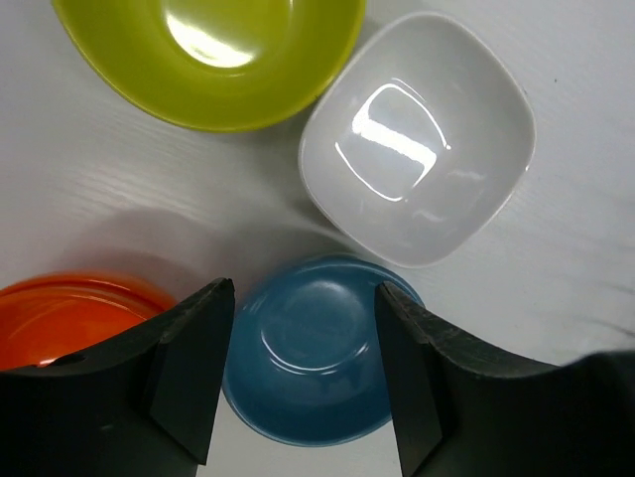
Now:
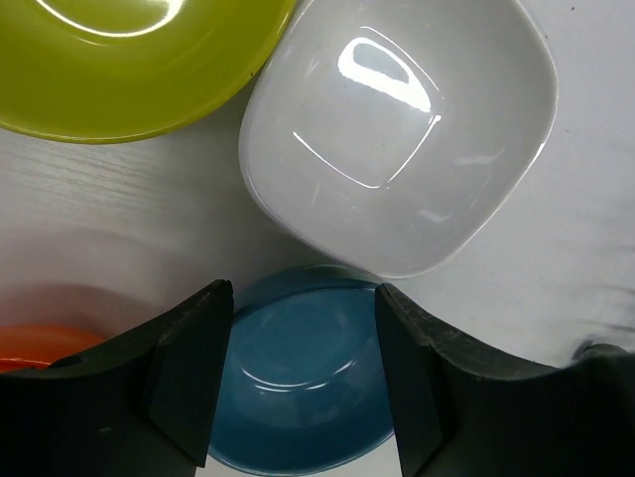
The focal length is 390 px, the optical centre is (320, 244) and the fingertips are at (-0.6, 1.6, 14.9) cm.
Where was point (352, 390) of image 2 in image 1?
[363, 375]
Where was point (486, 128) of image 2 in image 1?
[481, 159]
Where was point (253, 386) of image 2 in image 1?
[274, 363]
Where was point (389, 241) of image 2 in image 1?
[401, 240]
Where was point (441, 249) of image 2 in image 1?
[441, 248]
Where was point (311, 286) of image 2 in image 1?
[328, 275]
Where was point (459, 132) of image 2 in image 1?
[460, 161]
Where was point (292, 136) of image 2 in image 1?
[338, 154]
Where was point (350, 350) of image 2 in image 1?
[364, 336]
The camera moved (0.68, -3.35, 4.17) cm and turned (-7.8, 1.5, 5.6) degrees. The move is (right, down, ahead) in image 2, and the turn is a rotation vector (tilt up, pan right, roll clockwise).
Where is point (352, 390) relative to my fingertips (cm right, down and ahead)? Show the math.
Same point in image 1: (363, 375)
Lens distortion: small
Corrected for the turn = (363, 375) rotated by (7.8, -1.5, -5.6) degrees = (361, 314)
Shift in y = 314 - 390 = -76 px
Pixels from centre = 314 - 244 = 70 px
Depth = (focal length * move down - pixels from centre * move ahead) / shift = (390 * (-3.35) - 70 * 4.17) / (-76) = (-1306.5 - 291.9) / (-76) = -1598.4 / (-76) = 21.0 cm
Right of the camera = (x - centre x) * depth / focal length = (352 - 320) * 21.0 / 390 = 1.7 cm
Down from the camera = (y - centre y) * depth / focal length = (390 - 244) * 21.0 / 390 = 7.9 cm
From the fingertips = (right, down, depth) - fingertips = (1.7, 7.9, 21.0) - (-0.6, 1.6, 14.9) = (2.3, 6.3, 6.1) cm
Between the fingers? no
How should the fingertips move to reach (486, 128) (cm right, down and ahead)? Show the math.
Same point in image 1: (481, 159)
Lens distortion: small
Corrected for the turn = (481, 159) rotated by (7.8, -1.5, -5.6) degrees = (464, 87)
Shift in y = 87 - 128 = -41 px
Pixels from centre = 87 - 244 = -157 px
Depth = (focal length * move down - pixels from centre * move ahead) / shift = (390 * (-3.35) - (-157) * 4.17) / (-41) = (-1306.5 - (-654.69)) / (-41) = -651.81 / (-41) = 15.9 cm
Right of the camera = (x - centre x) * depth / focal length = (486 - 320) * 15.9 / 390 = 6.8 cm
Down from the camera = (y - centre y) * depth / focal length = (128 - 244) * 15.9 / 390 = -4.7 cm
From the fingertips = (right, down, depth) - fingertips = (6.8, -4.7, 15.9) - (-0.6, 1.6, 14.9) = (7.4, -6.3, 1.0) cm
Between the fingers? no
